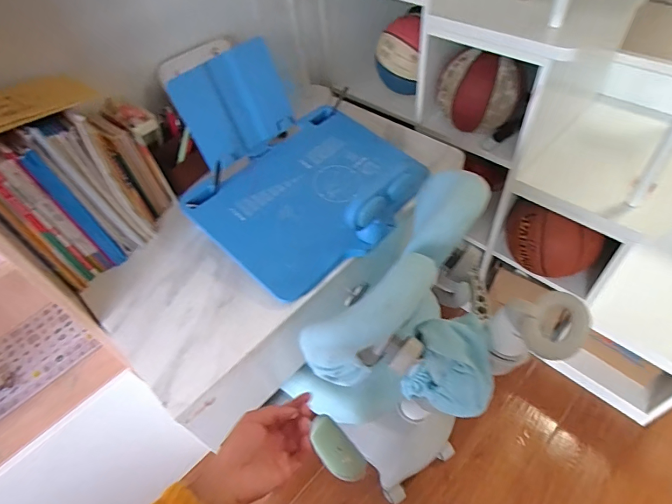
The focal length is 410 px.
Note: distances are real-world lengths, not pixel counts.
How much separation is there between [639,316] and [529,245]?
38.0 centimetres

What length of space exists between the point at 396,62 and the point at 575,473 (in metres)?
1.242

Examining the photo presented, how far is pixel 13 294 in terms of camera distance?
2.983 feet

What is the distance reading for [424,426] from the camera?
1.150 meters

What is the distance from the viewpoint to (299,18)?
1021mm

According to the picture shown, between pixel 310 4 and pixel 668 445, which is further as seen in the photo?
pixel 668 445

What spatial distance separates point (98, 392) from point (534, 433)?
3.939 feet

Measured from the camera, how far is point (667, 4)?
2.041 m

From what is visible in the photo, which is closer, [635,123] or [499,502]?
[635,123]

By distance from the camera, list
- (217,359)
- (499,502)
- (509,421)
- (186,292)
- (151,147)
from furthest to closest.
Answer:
(509,421), (499,502), (151,147), (186,292), (217,359)

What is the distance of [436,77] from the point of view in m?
1.013

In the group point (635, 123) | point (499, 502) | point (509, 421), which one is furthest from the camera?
point (509, 421)

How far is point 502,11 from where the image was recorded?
1025 mm

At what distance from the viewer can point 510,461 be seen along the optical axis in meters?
1.200

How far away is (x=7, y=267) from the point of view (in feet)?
2.000

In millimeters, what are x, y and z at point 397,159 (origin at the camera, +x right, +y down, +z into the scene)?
(140, -211, 933)

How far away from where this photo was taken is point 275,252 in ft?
2.633

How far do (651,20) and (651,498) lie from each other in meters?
2.310

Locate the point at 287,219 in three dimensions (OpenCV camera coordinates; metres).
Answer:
(-0.099, -0.065, 0.831)

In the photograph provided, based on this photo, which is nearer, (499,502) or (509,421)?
(499,502)

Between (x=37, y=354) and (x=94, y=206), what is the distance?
0.432 m

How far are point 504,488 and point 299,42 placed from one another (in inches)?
52.80

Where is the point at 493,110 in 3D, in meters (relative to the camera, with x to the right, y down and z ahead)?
(0.374, -0.335, 0.971)
